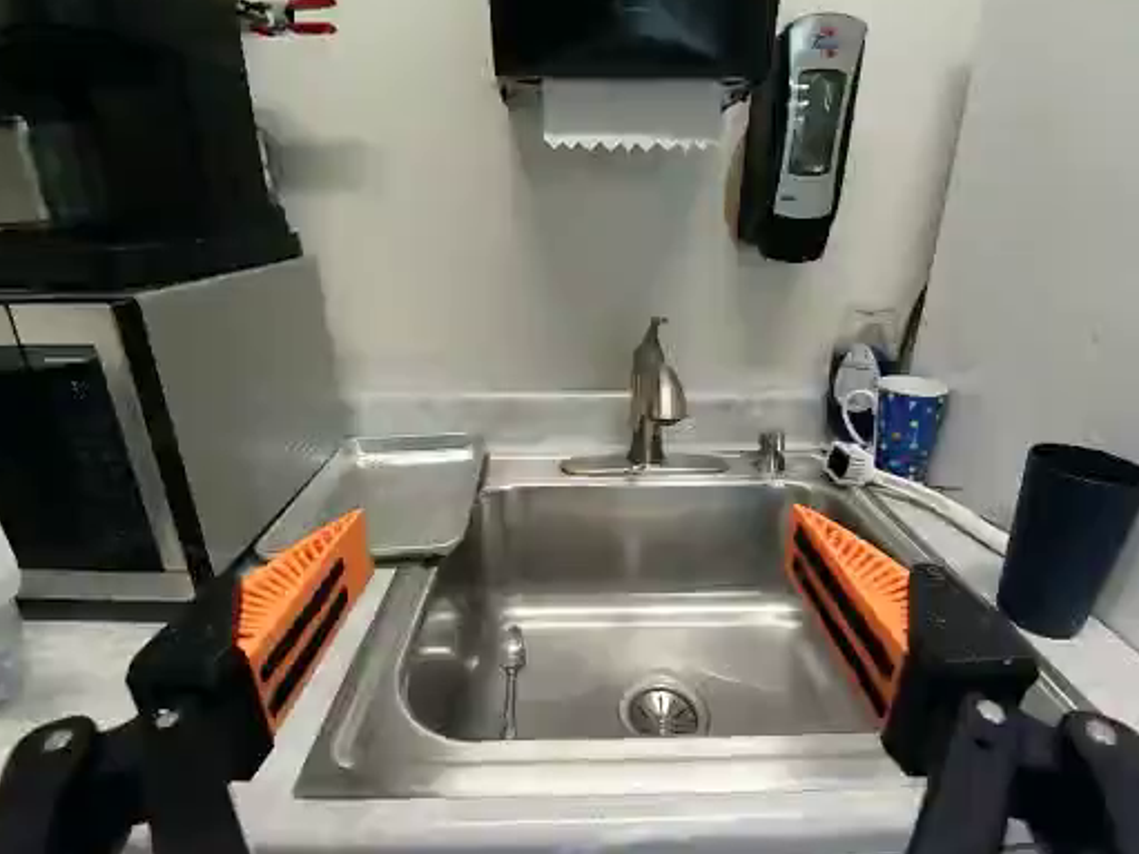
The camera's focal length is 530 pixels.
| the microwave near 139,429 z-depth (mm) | 451 |
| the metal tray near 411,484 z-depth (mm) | 777 |
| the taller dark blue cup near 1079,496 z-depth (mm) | 448 |
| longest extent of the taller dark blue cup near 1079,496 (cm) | 18.3 |
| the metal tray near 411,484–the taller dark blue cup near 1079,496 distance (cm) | 74.9 |
